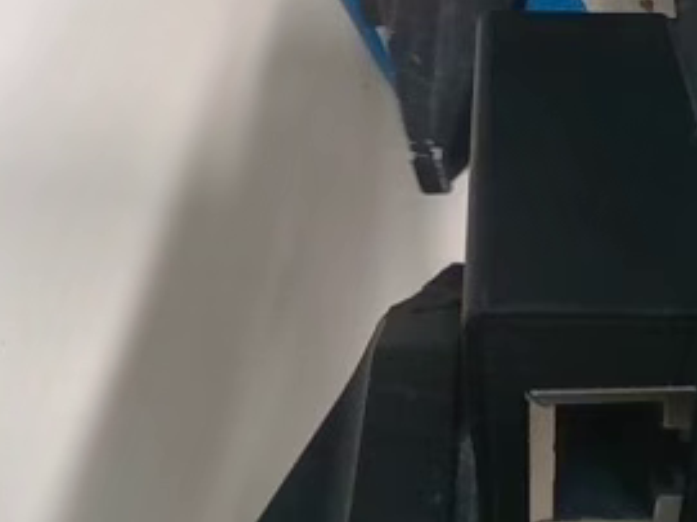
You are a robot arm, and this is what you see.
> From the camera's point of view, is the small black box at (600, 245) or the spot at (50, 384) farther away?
spot at (50, 384)
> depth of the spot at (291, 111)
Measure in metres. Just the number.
0.270
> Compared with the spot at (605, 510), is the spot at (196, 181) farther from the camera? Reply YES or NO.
YES
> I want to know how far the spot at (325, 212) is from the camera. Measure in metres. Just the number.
0.247
